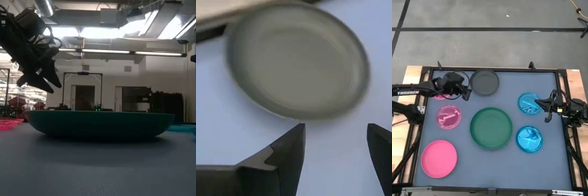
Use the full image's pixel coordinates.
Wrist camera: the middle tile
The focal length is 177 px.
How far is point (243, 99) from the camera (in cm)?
21.5
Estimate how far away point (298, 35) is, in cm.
28.2
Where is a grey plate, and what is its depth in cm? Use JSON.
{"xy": [299, 68], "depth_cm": 25.7}
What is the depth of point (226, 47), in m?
0.212
